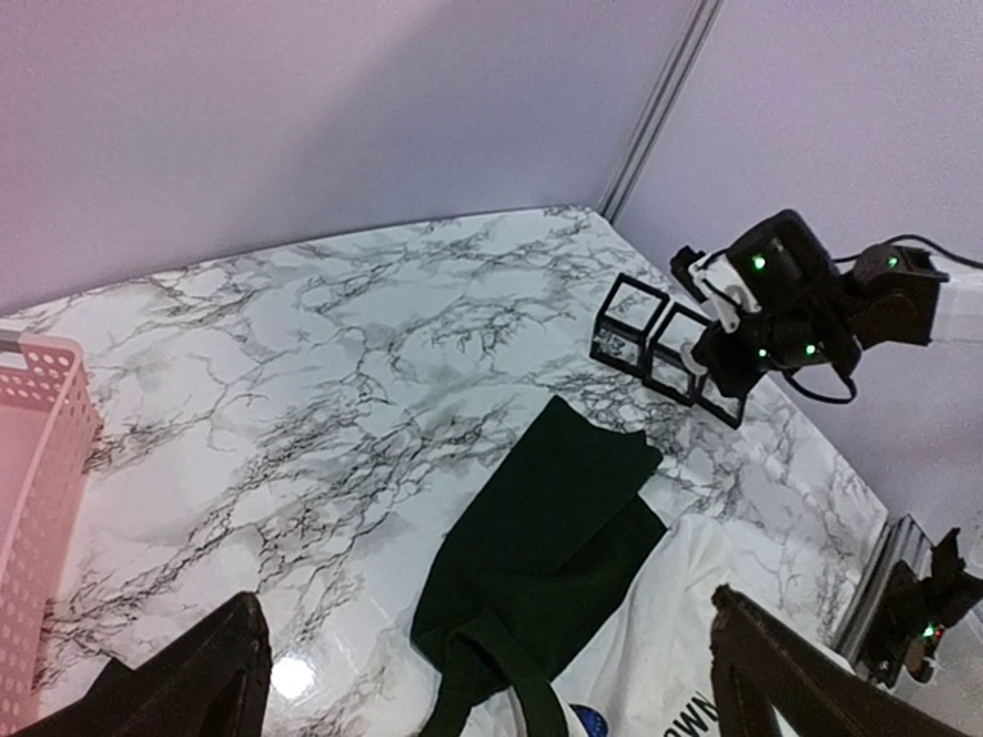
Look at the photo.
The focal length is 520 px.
Q1. By how much, and which way, is the pink basket seen at 49,421 off to the side of the gripper (inches)?
A1. left 11.3 inches

Q2. How far off is the pink basket seen at 49,421 from whoever took this picture (inches)?
A2. approx. 10.2 inches

